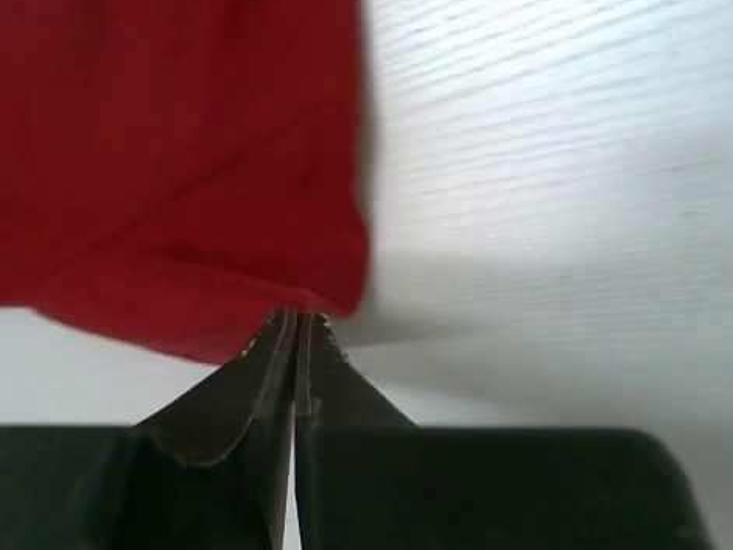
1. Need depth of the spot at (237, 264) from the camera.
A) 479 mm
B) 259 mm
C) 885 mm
B
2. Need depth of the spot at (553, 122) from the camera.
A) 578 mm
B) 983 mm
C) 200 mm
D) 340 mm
C
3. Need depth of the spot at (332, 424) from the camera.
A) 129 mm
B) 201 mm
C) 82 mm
C
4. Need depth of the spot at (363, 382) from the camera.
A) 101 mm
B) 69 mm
A
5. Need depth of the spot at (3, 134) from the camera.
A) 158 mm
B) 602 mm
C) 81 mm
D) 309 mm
D
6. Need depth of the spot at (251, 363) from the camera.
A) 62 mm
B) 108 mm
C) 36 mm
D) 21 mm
B
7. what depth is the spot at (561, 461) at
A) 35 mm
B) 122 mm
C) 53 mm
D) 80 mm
A
